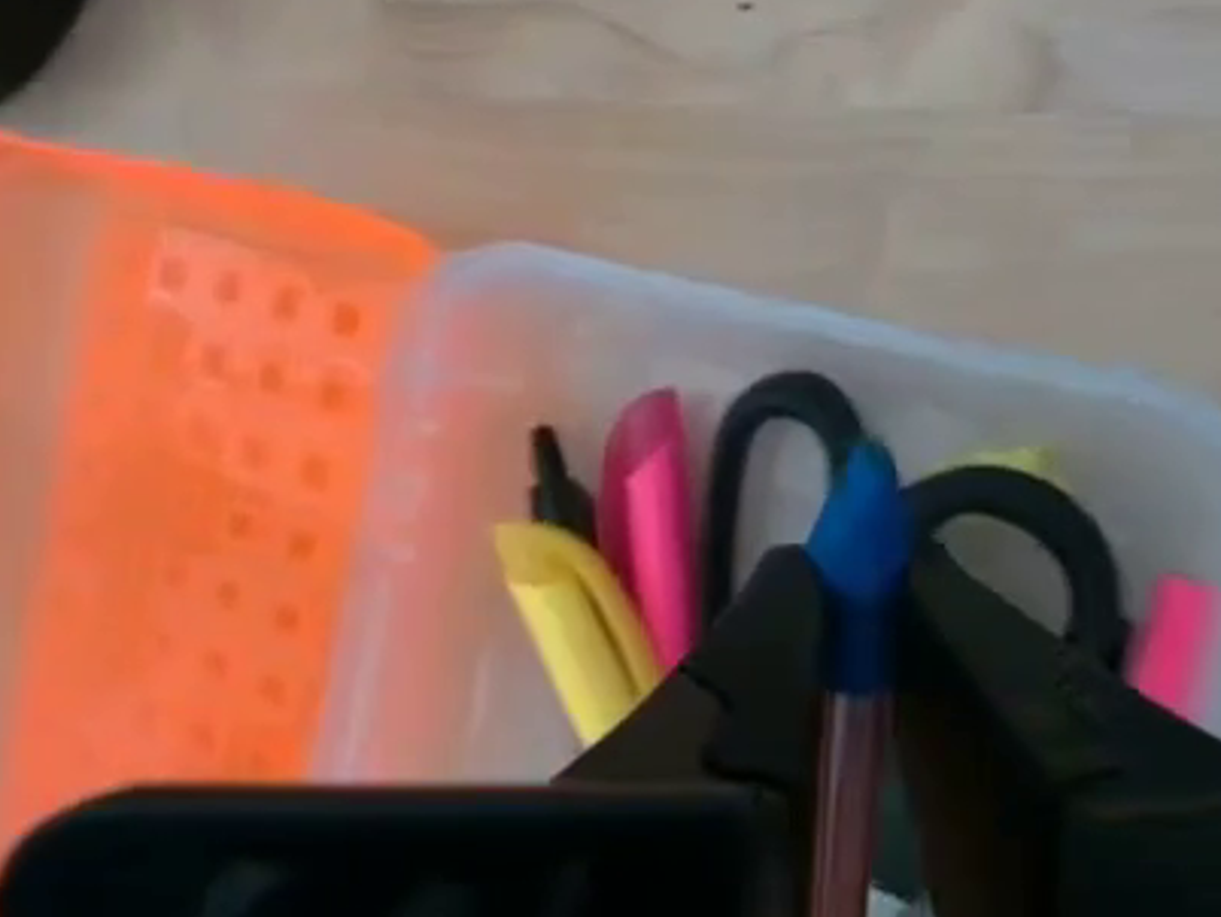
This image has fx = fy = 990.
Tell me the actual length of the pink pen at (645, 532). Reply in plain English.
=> I'd say 4.4 centimeters.
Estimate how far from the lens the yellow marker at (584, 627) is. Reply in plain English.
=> Roughly 16.5 centimeters.
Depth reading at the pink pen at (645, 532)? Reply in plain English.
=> 17.0 centimeters from the camera.
